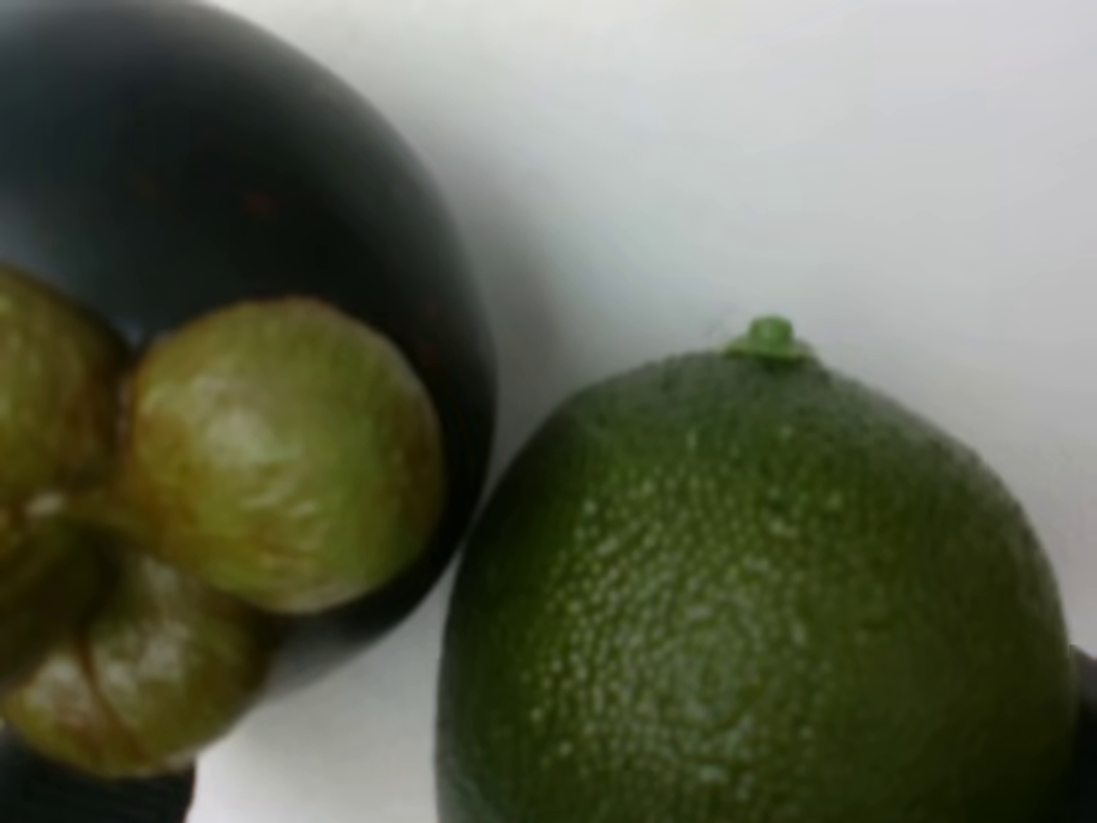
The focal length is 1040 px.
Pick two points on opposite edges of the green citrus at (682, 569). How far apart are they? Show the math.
Physical size ≈ 5.2 cm
Opposite edges: (458, 569), (1049, 569)
Apparent size = 1049 − 458 = 591 px
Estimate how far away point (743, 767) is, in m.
0.076
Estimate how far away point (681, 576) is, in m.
0.079
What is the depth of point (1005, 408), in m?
0.135
